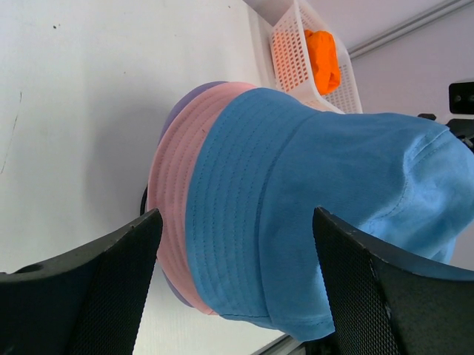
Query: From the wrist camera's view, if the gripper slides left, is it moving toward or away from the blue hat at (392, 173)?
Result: Away from.
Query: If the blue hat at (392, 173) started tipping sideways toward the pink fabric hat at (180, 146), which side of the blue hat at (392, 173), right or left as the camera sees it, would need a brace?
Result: Left.
